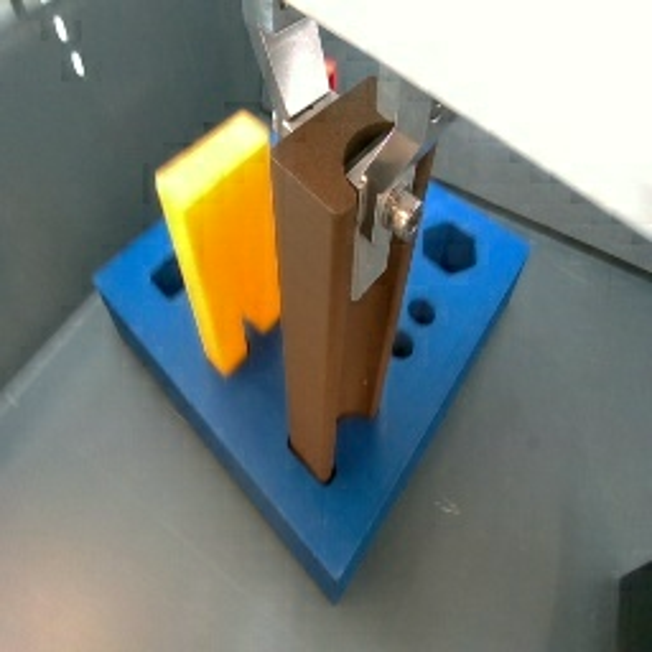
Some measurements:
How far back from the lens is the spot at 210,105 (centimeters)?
40.4
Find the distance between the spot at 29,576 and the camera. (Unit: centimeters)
23.7
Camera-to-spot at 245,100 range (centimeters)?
44.3
